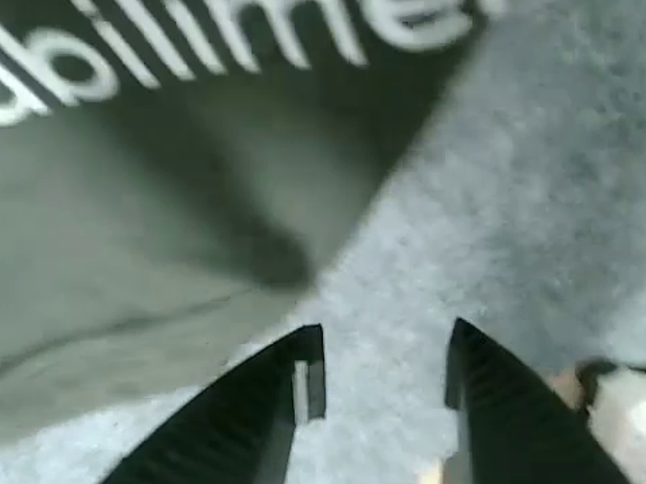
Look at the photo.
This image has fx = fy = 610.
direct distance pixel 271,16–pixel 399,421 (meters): 0.13
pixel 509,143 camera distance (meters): 0.14
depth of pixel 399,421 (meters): 0.19
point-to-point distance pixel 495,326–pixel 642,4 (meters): 0.09
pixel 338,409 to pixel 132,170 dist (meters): 0.10
